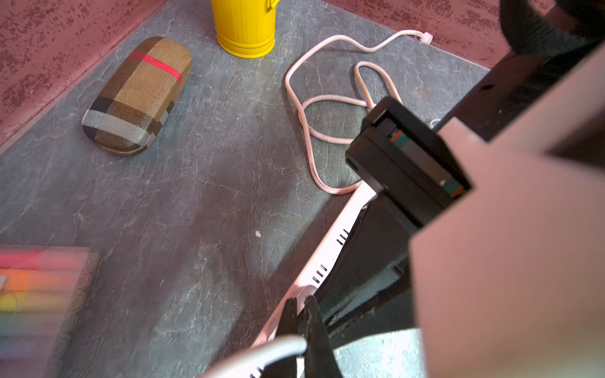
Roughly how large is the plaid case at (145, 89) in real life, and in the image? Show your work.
Actual size ≈ 15.6 cm
Edge pixels: (103, 148), (179, 44)
Apparent size = √((179 - 103)² + (148 - 44)²) = 129 px
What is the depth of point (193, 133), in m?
0.269
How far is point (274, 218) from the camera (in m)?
0.244
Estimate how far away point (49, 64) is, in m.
0.259
